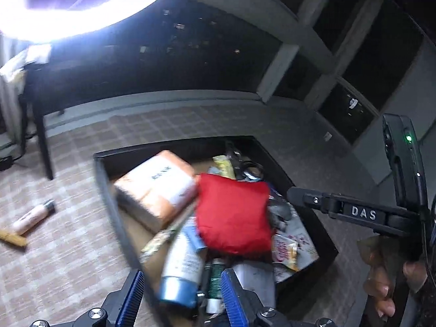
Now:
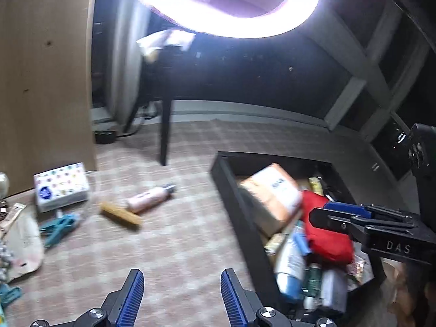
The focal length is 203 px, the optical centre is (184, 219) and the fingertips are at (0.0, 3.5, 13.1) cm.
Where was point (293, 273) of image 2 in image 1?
[182, 275]
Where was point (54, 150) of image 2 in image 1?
out of view
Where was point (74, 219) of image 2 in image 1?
out of view
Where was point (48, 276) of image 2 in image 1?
out of view
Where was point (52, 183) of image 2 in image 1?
out of view
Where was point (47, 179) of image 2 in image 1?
out of view
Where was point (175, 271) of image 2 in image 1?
[58, 286]
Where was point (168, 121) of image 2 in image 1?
[45, 137]
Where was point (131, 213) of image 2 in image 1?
[18, 236]
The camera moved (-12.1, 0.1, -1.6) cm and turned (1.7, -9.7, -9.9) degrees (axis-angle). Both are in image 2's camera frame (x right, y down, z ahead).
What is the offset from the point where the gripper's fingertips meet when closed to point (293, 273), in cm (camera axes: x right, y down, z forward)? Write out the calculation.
Match in image 1: (182, 275)
Lens distortion: too large to triangulate
Depth ≈ 23.3 cm
Right of the camera ≈ 14.3 cm
Down from the camera ≈ 7.1 cm
Offset = (right, down, depth) − fingertips = (14.3, 7.1, 23.3) − (0.0, 3.5, 13.1) = (14.3, 3.6, 10.2) cm
Between the fingers? no
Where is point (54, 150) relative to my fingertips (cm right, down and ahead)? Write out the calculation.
Match in image 1: out of view, so can't triangulate
Depth ≈ 22.5 cm
Right of the camera ≈ -17.8 cm
Down from the camera ≈ -9.4 cm
Offset = (right, down, depth) − fingertips = (-17.8, -9.4, 22.5) − (0.0, 3.5, 13.1) = (-17.8, -12.9, 9.4) cm
Between the fingers? no
